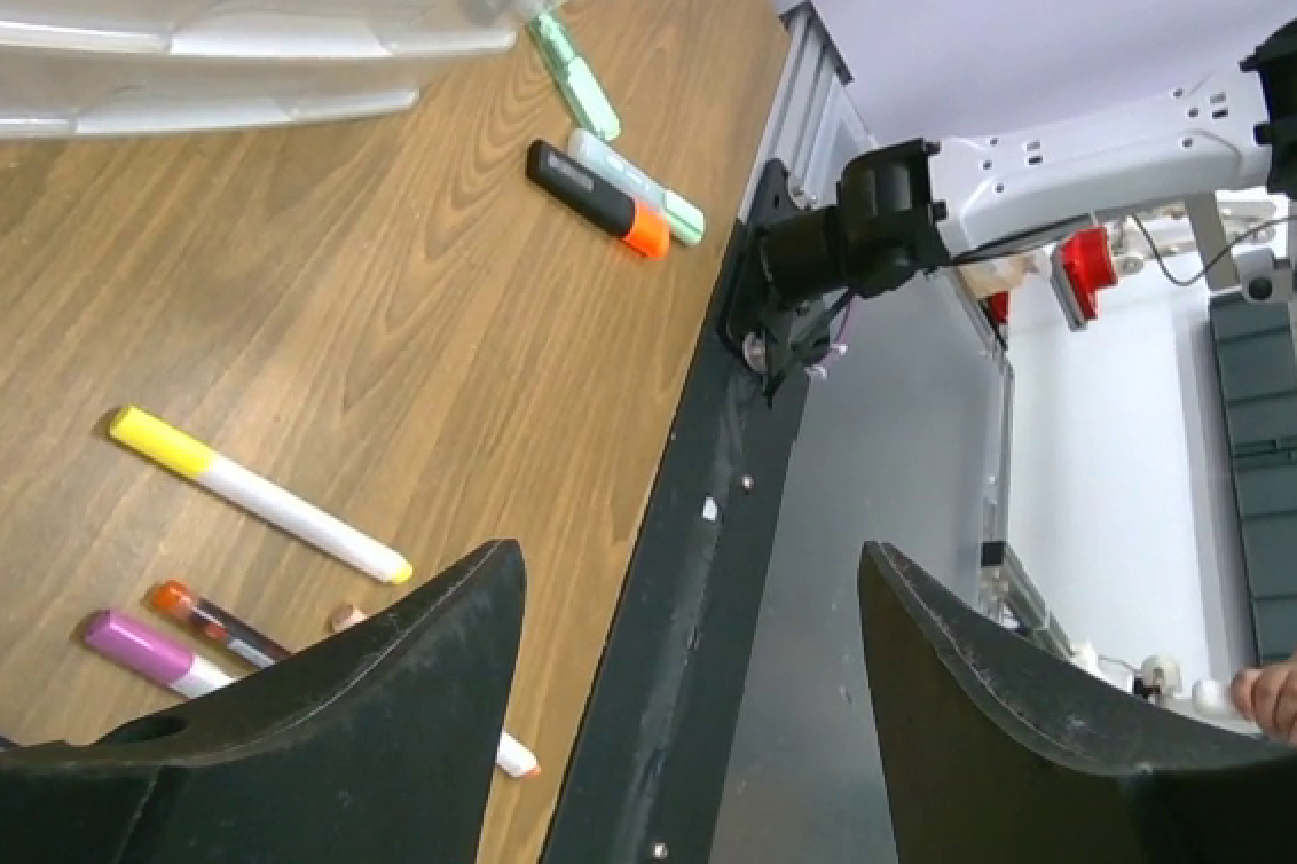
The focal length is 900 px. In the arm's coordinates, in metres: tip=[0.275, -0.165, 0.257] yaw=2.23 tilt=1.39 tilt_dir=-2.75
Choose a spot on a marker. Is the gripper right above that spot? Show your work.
Marker: pixel (622, 216)
Where the gripper would land: (92, 675)
Gap right in the image ≈ 0.208 m
Gap up in the image ≈ 0.285 m
Image right, in the arm's axes = (cos(yaw), sin(yaw)) = (cos(2.23), sin(2.23)) = (-0.612, 0.790)
Image up, in the arm's axes = (-sin(yaw), cos(yaw)) = (-0.790, -0.612)
Move = gap right × image right + gap up × image up = 0.208 × (-0.612, 0.790) + 0.285 × (-0.790, -0.612) = (-0.352, -0.010) m
Target = tip + move = (0.275, -0.165) + (-0.352, -0.010) = (-0.077, -0.175) m
Distance to move = √((-0.352)² + (-0.010)²) = 0.352 m
Lined up (within 0.02 m)? 0.352 ≥ 0.02, so no
